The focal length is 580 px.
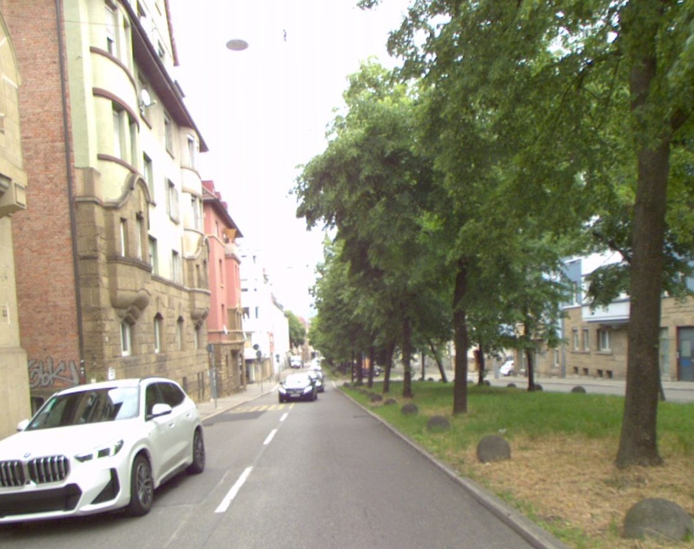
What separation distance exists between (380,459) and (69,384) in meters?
11.2

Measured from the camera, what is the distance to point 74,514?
17.1ft

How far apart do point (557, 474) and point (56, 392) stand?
14990mm

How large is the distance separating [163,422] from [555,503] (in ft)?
15.8

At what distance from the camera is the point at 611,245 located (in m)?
15.7

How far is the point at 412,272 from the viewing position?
40.0 ft

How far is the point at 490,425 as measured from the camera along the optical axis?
12.4m

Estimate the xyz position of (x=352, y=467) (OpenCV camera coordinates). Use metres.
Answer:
(0.05, 3.35, 9.70)

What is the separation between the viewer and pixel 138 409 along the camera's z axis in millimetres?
7052

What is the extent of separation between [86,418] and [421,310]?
53.4ft

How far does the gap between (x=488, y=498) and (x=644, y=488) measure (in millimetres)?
1676

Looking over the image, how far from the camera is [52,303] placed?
17.2 metres

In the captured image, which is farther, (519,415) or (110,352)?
(110,352)

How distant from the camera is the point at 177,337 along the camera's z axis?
26.3m

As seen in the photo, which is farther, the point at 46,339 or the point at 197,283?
the point at 197,283

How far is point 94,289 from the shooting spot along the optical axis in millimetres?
17300

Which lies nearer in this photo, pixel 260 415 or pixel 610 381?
pixel 260 415

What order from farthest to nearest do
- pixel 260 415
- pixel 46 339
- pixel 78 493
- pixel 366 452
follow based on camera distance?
pixel 260 415 → pixel 46 339 → pixel 366 452 → pixel 78 493

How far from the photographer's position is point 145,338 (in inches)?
842

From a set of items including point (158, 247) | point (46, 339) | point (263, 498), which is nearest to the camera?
point (263, 498)

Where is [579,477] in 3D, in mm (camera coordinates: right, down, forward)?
(2945, 2613, 7348)

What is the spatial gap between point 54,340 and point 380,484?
13.0 metres

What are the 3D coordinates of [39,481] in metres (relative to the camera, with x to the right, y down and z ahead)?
(-3.14, 2.08, 5.40)
